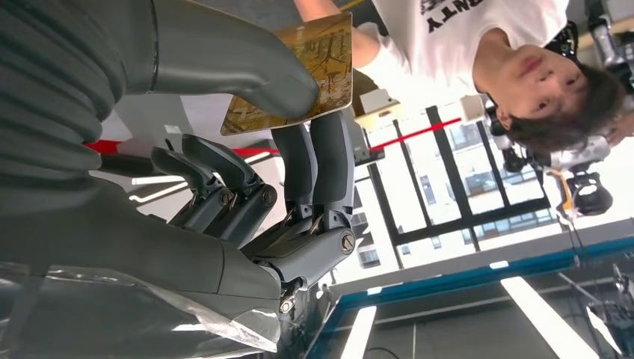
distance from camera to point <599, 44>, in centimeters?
165.4
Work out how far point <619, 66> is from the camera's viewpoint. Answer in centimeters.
162.8
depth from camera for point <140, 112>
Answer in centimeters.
102.1
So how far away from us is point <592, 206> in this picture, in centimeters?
164.6
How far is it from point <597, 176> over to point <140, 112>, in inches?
83.5
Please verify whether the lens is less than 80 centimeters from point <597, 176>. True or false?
False
